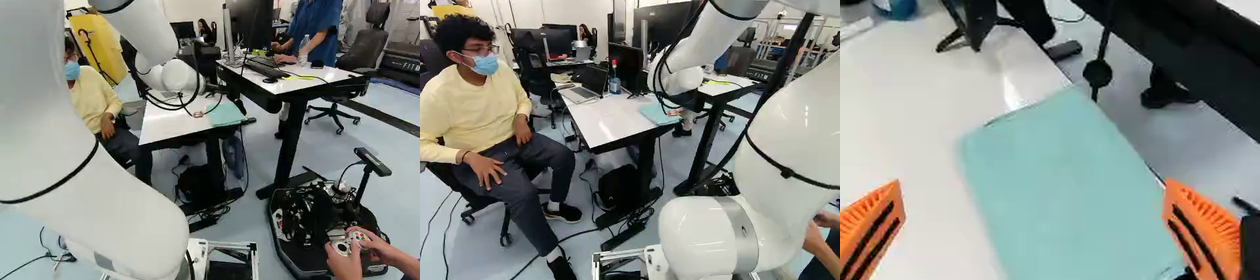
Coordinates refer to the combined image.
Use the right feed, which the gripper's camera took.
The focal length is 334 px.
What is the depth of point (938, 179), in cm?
38.6
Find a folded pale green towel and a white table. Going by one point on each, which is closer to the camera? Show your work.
Folded pale green towel: pixel (1071, 215), depth ≈ 34.3 cm
White table: pixel (897, 142), depth ≈ 42.0 cm
Comparison: 34.3 < 42.0
Closer to the camera: folded pale green towel
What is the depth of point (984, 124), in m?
0.43
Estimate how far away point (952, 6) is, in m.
0.50
